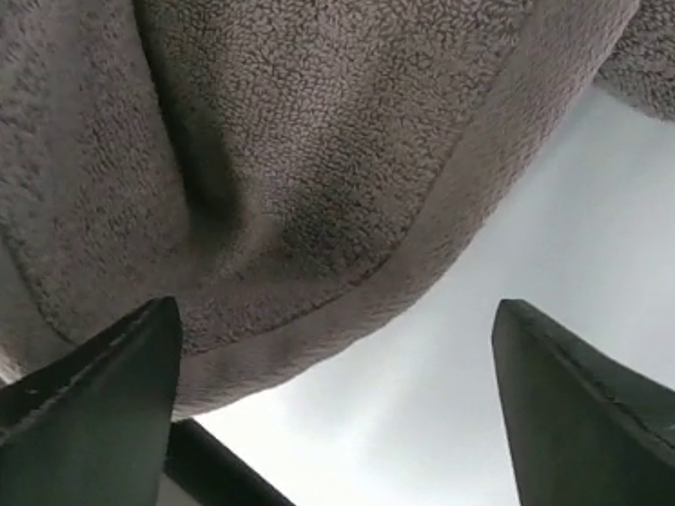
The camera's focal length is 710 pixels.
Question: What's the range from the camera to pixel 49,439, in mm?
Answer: Depth: 83 mm.

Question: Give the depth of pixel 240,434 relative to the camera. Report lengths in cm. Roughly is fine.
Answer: About 23 cm.

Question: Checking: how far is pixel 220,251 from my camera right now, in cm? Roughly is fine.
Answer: I'd say 16 cm.

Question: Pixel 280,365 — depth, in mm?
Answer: About 151 mm.

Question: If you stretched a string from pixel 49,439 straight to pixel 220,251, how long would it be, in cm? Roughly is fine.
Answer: ~8 cm

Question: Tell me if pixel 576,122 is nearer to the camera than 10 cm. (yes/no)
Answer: No

